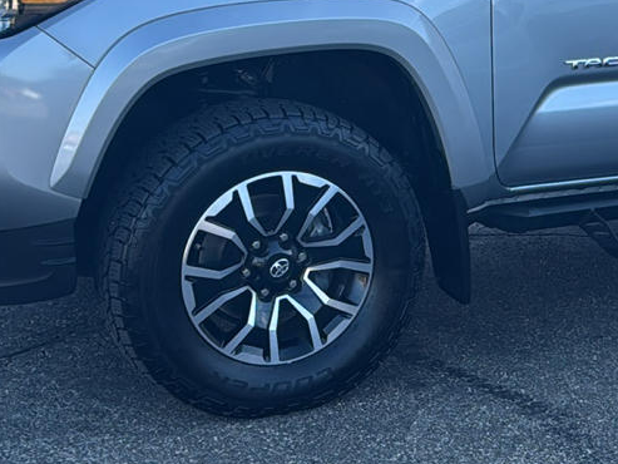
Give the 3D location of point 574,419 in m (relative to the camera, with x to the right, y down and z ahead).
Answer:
(0.74, 0.52, 4.09)

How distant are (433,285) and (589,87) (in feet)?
4.46

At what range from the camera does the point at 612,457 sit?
3.82 m

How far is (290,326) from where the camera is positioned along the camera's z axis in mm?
4183

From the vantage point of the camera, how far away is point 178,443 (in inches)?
160

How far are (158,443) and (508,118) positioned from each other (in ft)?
4.24

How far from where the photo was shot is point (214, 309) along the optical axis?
4.06m

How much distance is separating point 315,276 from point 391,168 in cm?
36

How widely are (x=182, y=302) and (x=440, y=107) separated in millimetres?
866

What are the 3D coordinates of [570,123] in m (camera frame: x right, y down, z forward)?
(0.76, -0.31, 4.24)

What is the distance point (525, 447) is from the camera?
3922mm

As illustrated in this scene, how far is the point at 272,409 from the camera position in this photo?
4162 mm

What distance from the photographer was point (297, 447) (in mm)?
4009

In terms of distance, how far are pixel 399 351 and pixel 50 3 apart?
1.59 metres

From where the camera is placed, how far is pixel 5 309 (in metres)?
5.19

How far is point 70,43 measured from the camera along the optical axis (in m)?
3.79

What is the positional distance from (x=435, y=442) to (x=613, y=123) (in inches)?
42.2

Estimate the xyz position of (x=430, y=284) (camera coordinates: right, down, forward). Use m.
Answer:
(0.44, 0.19, 5.39)
